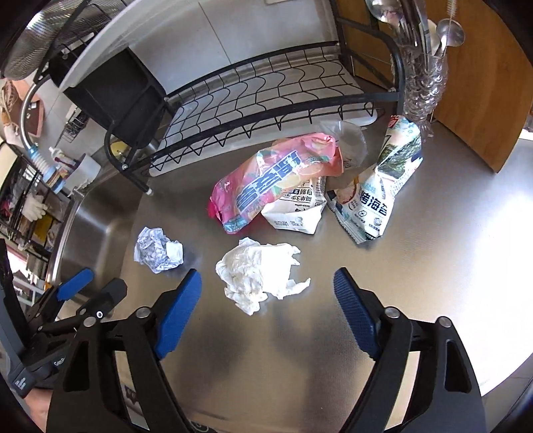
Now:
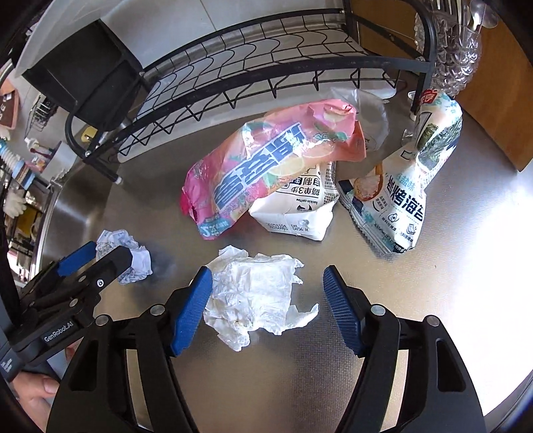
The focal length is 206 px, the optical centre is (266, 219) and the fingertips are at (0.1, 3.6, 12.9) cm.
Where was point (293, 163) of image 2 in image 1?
[292, 179]
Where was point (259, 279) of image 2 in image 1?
[267, 260]
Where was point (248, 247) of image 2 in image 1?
[260, 238]
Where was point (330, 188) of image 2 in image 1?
[319, 196]
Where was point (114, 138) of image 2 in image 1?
[152, 155]
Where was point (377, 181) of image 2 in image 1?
[352, 189]
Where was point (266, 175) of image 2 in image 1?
[273, 187]
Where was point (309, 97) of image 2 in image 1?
[305, 128]
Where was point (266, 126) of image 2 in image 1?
[273, 153]
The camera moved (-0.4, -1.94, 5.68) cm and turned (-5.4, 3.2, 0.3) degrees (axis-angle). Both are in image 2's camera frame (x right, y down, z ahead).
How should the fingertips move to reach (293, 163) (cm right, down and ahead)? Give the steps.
Same point in image 1: (292, 179)
Lens distortion: small
Without the rotation = (292, 179) rotated by (5.4, -3.2, -0.3) degrees = (281, 159)
Shift in x = 281 - 293 = -12 px
Pixels from centre = 281 - 266 = 15 px
Depth = (focal length * move right - pixels from centre * move ahead) / shift = (206 * (-0.4) - 15 * 5.68) / (-12) = (-82.4 - 85.2) / (-12) = -167.6 / (-12) = 14.0 cm
Right of the camera = (x - centre x) * depth / focal length = (293 - 266) * 14.0 / 206 = 1.8 cm
Down from the camera = (y - centre y) * depth / focal length = (163 - 219) * 14.0 / 206 = -3.8 cm
From the fingertips = (right, down, depth) - fingertips = (1.8, -3.8, 14.0) - (0.1, 3.6, 12.9) = (1.7, -7.4, 1.1) cm
Between the fingers? no
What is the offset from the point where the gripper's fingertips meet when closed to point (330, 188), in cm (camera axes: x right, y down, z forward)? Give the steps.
Same point in image 1: (319, 196)
Lens distortion: small
Without the rotation = (319, 196) rotated by (5.4, -3.2, -0.3) degrees = (307, 176)
Shift in x = 307 - 330 = -23 px
Pixels from centre = 307 - 266 = 41 px
Depth = (focal length * move right - pixels from centre * move ahead) / shift = (206 * (-0.4) - 41 * 5.68) / (-23) = (-82.4 - 232.88) / (-23) = -315.28 / (-23) = 13.7 cm
Right of the camera ≈ 4.5 cm
Down from the camera ≈ -2.1 cm
From the fingertips = (right, down, depth) - fingertips = (4.5, -2.1, 13.7) - (0.1, 3.6, 12.9) = (4.4, -5.7, 0.8) cm
Between the fingers? no
